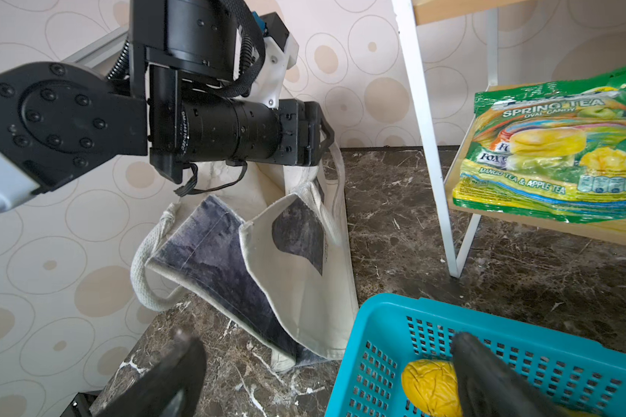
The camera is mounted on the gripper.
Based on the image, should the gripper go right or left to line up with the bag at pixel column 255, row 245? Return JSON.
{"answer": "left"}
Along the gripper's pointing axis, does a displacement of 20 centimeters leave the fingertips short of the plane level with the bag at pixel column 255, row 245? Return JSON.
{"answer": false}
